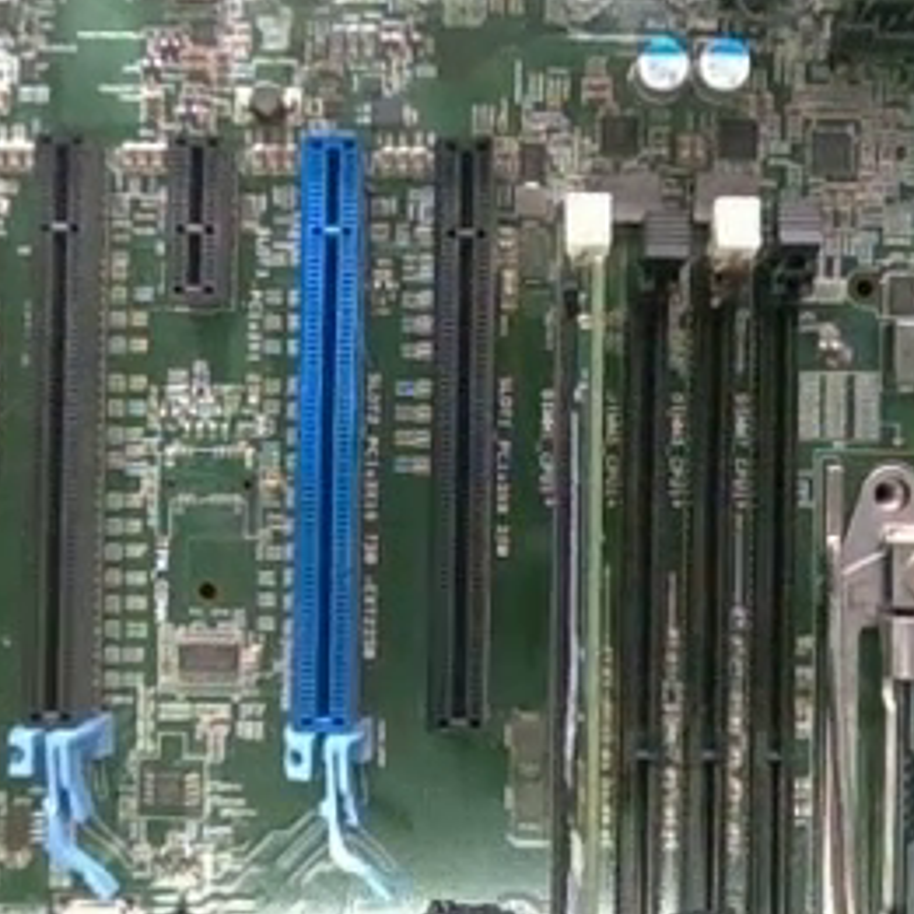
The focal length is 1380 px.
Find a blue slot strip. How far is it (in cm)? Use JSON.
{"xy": [327, 467], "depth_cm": 21.3}
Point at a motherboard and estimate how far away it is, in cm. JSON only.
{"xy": [590, 607], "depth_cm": 21.5}
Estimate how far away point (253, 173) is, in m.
0.22
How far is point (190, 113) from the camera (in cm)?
22.0
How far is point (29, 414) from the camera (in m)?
0.22
